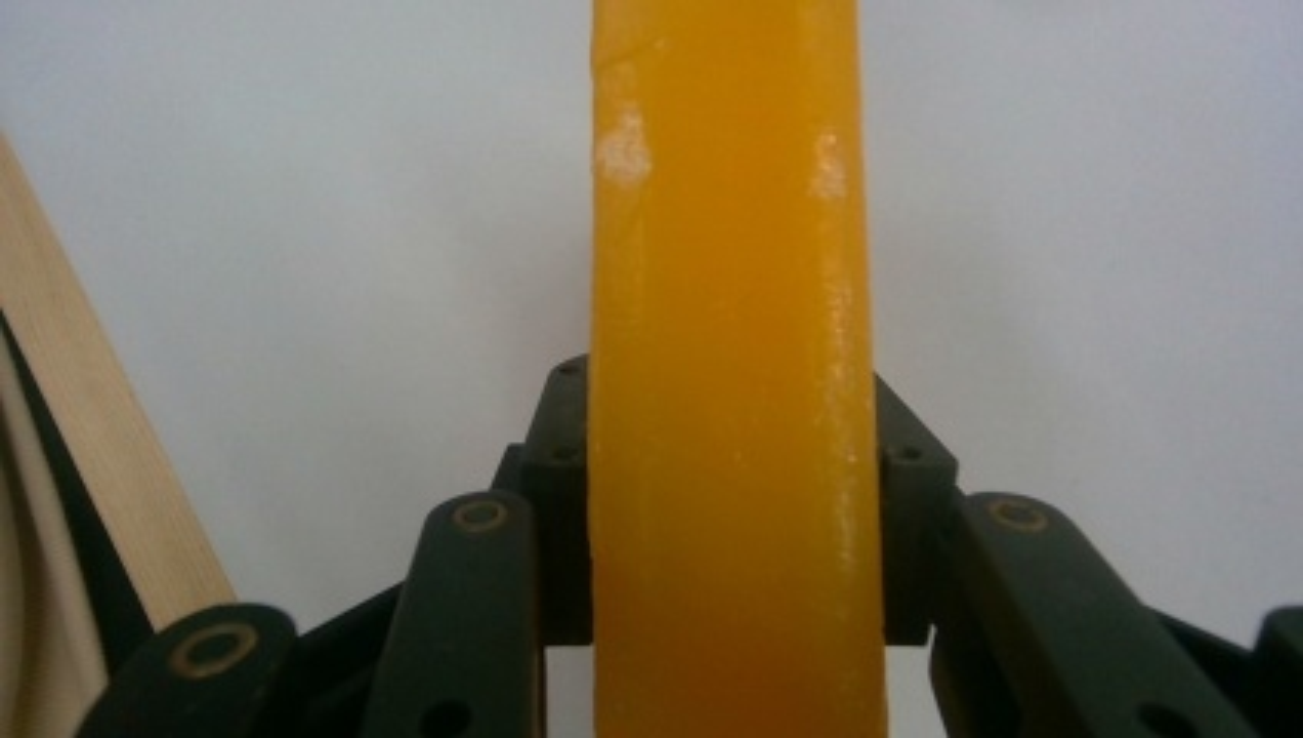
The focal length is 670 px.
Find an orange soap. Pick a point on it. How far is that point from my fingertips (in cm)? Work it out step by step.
Where the fingertips would meet: pixel (703, 407), depth ≈ 11.2 cm
Orange soap: pixel (729, 404), depth ≈ 6.9 cm
Forward = object depth − fingertip depth = 6.9 − 11.2 = -4.3 cm
Right of the fingertips ≈ -0.1 cm
Down from the fingertips ≈ -0.3 cm
Straight-line distance = √(forward² + right² + down²) = √((-4.3)² + (-0.1)² + (-0.3)²) = 4.3 cm
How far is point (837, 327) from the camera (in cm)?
7.0
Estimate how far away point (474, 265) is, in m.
0.174
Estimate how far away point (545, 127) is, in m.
0.179
